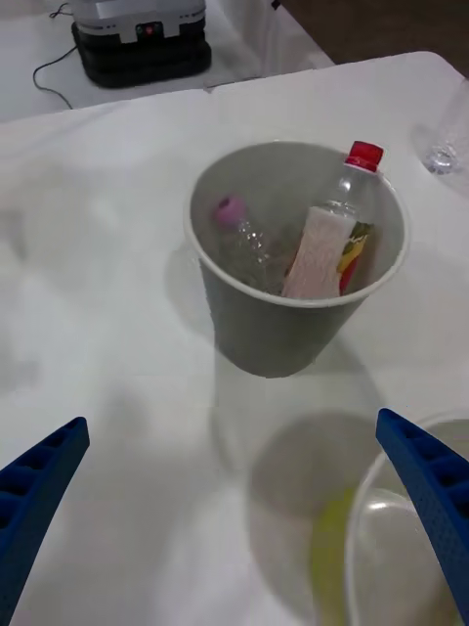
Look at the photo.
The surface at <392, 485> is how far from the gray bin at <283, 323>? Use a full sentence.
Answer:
The real-world distance between the gray bin at <283, 323> and the surface at <392, 485> is approximately 24.1 centimetres.
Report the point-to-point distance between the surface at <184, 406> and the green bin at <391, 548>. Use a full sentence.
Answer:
The surface at <184, 406> and the green bin at <391, 548> are 28.0 centimetres apart.
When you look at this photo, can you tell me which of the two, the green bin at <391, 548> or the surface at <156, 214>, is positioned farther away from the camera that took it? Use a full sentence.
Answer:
Between the green bin at <391, 548> and the surface at <156, 214>, the more distant from the lens is the surface at <156, 214>.
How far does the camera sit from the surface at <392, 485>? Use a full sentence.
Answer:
The distance between the camera and the surface at <392, 485> comes out to 42.7 centimetres.
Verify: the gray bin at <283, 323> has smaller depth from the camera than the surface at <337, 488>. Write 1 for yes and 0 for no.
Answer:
1
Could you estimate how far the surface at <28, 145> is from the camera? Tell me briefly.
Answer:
The surface at <28, 145> is at a depth of 71.5 centimetres.
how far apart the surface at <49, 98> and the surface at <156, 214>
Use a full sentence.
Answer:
A string stretched from the surface at <49, 98> to the surface at <156, 214> would measure 189.6 centimetres.
